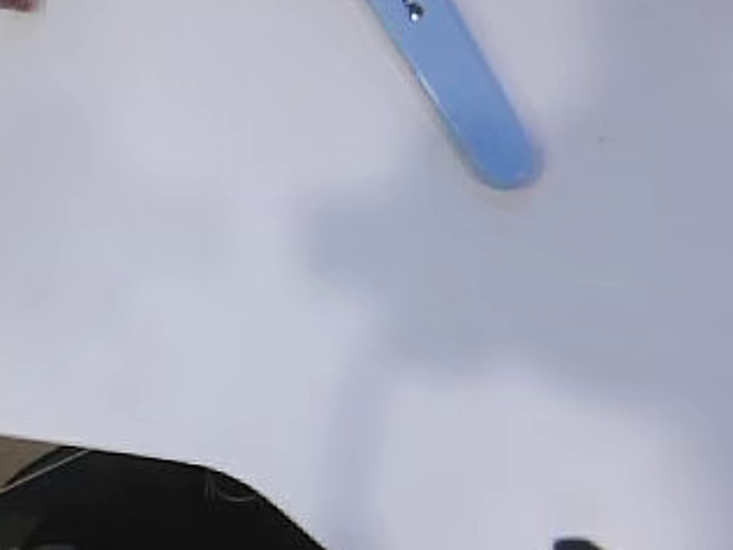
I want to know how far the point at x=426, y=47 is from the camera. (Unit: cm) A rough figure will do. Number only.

29

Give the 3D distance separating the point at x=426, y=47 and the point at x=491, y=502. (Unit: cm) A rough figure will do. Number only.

12

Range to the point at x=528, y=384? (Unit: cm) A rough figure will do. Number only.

29

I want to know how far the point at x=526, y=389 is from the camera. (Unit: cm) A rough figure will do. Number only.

29

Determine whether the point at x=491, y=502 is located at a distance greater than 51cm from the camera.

No.

